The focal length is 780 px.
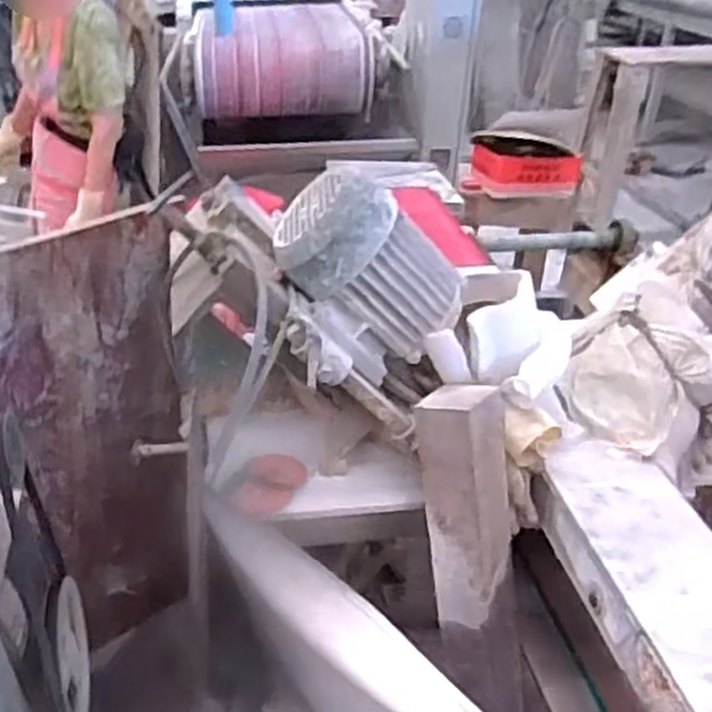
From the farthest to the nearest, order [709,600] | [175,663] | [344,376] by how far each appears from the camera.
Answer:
[175,663] → [344,376] → [709,600]

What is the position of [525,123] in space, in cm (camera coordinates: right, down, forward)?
(45.2, -61.0, 235.1)

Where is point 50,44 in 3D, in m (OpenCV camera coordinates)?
(-0.757, -0.747, 2.031)

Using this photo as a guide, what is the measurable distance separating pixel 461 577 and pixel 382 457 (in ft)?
0.738

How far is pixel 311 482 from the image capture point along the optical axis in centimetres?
110.6

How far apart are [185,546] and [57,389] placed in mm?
572

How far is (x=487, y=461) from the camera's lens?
98.1cm

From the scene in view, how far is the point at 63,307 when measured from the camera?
119.5 centimetres

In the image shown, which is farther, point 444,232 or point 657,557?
point 444,232

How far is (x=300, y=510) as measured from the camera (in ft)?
3.524

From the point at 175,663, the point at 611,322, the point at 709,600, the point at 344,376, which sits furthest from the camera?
the point at 175,663

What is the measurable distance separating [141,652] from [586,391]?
1.168 metres

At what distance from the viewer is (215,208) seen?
3.813 ft

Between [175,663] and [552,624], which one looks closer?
[552,624]

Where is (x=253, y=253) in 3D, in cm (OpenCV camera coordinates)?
(-12.8, -11.9, 98.2)

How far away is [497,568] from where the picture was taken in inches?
40.47

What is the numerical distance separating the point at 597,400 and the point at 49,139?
169.6 cm

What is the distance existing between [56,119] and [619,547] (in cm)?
178.5

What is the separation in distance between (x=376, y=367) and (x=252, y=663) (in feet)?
2.471

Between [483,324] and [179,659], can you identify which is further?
[179,659]

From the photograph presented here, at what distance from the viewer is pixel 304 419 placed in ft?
4.055

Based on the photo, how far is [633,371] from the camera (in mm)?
1086

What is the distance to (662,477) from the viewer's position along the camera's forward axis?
1.046 meters
